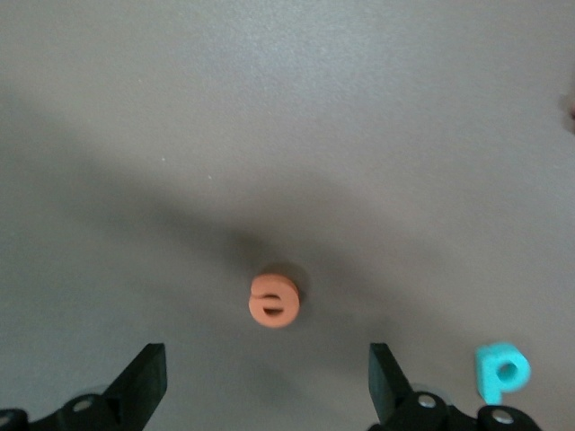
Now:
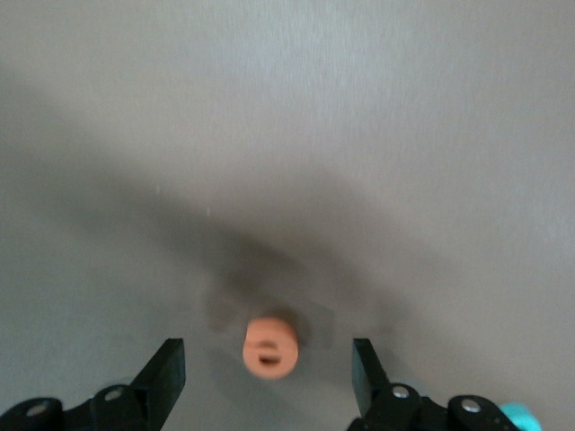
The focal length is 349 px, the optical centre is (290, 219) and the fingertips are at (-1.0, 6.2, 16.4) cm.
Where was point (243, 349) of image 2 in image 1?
[249, 301]
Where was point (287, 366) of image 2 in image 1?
[289, 316]
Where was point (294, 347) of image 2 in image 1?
[295, 298]
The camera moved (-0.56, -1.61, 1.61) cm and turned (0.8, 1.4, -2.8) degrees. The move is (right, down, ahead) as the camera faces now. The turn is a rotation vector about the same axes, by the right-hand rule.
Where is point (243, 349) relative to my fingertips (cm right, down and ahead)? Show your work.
Same point in image 1: (249, 301)
Lens distortion: small
Corrected for the turn = (249, 301) rotated by (-0.8, -1.4, 2.8) degrees = (236, 304)
Disparity in y = 304 − 349 = -45 px
Pixels from centre = 304 − 219 = 85 px
Depth = (focal length × move down − pixels from centre × move ahead) ÷ disparity = (349 × (-1.61) − 85 × 1.61) ÷ (-45) = (-561.89 − 136.85) ÷ (-45) = -698.74 ÷ (-45) = 15.5 cm
Right of the camera = (x − centre x) × depth ÷ focal length = (243 − 290) × 15.5 ÷ 349 = -2.1 cm
Down from the camera = (y − centre y) × depth ÷ focal length = (349 − 219) × 15.5 ÷ 349 = 5.8 cm
Offset = (right, down, depth) − fingertips = (-2.1, 5.8, 15.5) − (-1.0, 6.2, 16.4) = (-1.1, -0.4, -0.9) cm
Is that point where the fingertips would close? yes
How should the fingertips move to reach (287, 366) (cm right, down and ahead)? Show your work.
Same point in image 1: (289, 316)
Lens distortion: small
Corrected for the turn = (289, 316) rotated by (-0.8, -1.4, 2.8) degrees = (276, 321)
Disparity in y = 321 − 366 = -45 px
Pixels from centre = 321 − 219 = 102 px
Depth = (focal length × move down − pixels from centre × move ahead) ÷ disparity = (349 × (-1.61) − 102 × 1.61) ÷ (-45) = (-561.89 − 164.22) ÷ (-45) = -726.11 ÷ (-45) = 16.1 cm
Right of the camera = (x − centre x) × depth ÷ focal length = (287 − 290) × 16.1 ÷ 349 = -0.1 cm
Down from the camera = (y − centre y) × depth ÷ focal length = (366 − 219) × 16.1 ÷ 349 = 6.8 cm
Offset = (right, down, depth) − fingertips = (-0.1, 6.8, 16.1) − (-1.0, 6.2, 16.4) = (0.9, 0.6, -0.3) cm
Is that point where the fingertips would close? yes
